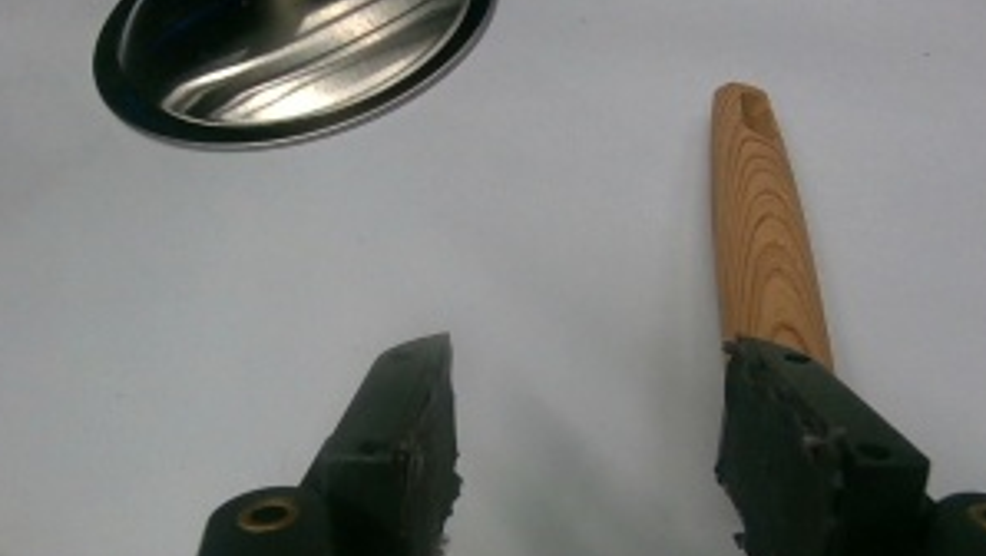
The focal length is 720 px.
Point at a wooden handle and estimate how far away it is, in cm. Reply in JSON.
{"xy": [769, 292], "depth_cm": 14.3}
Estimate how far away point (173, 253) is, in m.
0.205
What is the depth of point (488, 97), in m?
0.225
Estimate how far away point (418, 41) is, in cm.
23.7
